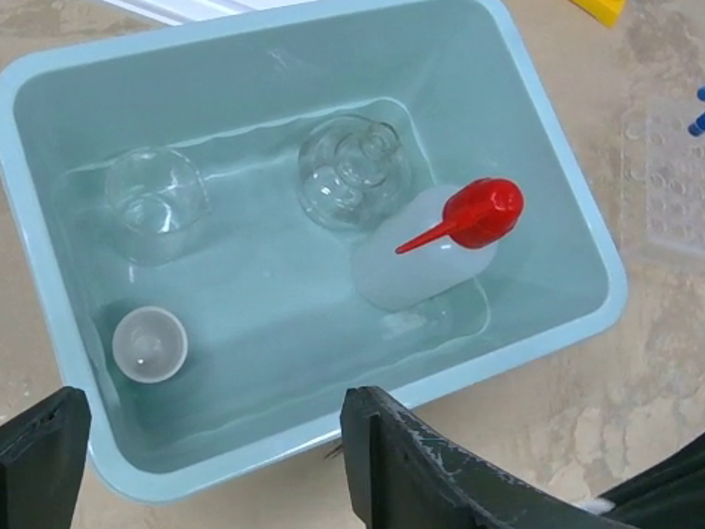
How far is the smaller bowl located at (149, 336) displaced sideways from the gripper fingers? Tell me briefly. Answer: Estimate: 0.058 meters left.
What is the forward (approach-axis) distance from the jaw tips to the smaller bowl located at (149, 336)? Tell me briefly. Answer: About 0.161 meters, forward only.
